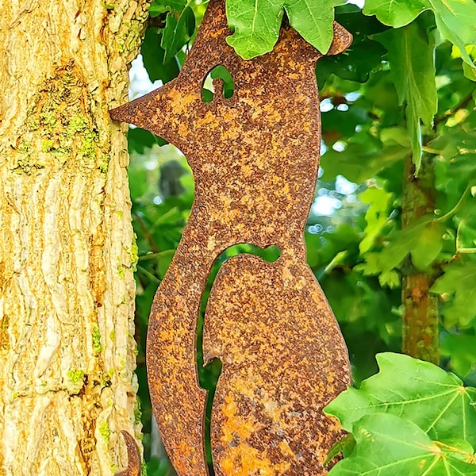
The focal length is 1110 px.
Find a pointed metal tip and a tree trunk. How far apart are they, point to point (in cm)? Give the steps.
Pointed metal tip: at (339, 40), depth ≈ 74.4 cm
Tree trunk: at (416, 278), depth ≈ 101.7 cm
Gap across the image ≈ 19.4 cm
Depth gap = 101.7 − 74.4 = 27.3 cm
Total distance = √(gap across the image² + depth gap²) = √(19.4² + 27.3²) = 33.5 cm
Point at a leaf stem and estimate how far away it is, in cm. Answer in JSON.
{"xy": [455, 206], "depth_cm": 97.0}
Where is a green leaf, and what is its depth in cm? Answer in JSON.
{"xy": [412, 78], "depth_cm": 83.4}
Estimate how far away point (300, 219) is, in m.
0.74
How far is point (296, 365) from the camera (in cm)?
74.2
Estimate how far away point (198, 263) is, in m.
0.77
